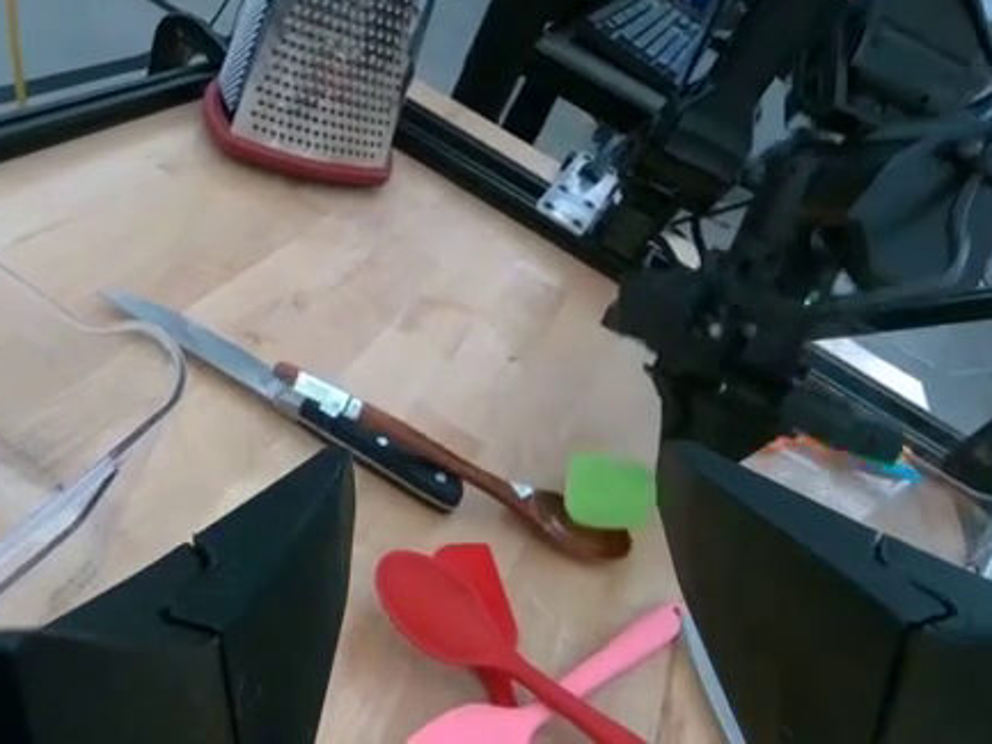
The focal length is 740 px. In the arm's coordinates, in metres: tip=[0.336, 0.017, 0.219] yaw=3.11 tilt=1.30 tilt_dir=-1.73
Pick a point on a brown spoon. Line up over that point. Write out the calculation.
Brown spoon: pixel (530, 509)
Where the gripper would land: below the picture
Gap right in the picture ≈ 0.138 m
Gap up in the picture ≈ 0.192 m
Picture right, in the arm's axes = (cos(yaw), sin(yaw)) = (cos(3.11), sin(3.11)) = (-1.000, 0.032)
Picture up, in the arm's axes = (-sin(yaw), cos(yaw)) = (-0.032, -1.000)
Move = gap right × picture right + gap up × picture up = 0.138 × (-1.000, 0.032) + 0.192 × (-0.032, -1.000) = (-0.144, -0.188) m
Target = tip + move = (0.336, 0.017) + (-0.144, -0.188) = (0.192, -0.171) m
Distance to move = √((-0.144)² + (-0.188)²) = 0.237 m
Lined up already (within 0.02 m)? 0.237 ≥ 0.02, so no
